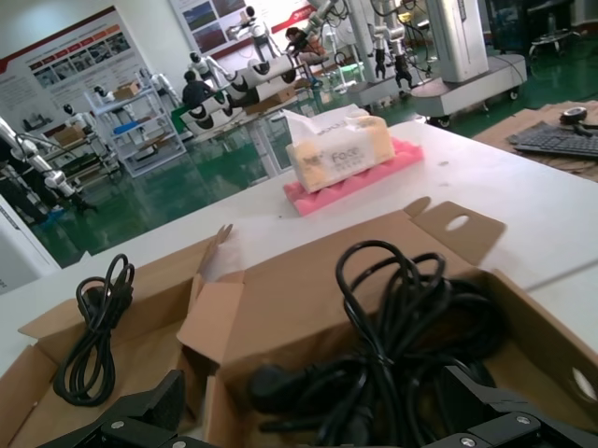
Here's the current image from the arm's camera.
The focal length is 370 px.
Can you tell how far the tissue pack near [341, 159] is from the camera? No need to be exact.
Approximately 58cm.
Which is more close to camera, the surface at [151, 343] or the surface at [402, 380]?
The surface at [402, 380].
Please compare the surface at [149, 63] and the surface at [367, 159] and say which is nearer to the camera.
The surface at [367, 159].
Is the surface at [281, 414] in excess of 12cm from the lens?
Yes.
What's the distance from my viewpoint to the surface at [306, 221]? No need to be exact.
Approximately 59cm.
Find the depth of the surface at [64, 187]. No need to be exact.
Approximately 256cm.
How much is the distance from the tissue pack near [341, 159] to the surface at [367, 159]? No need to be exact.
Approximately 4cm.
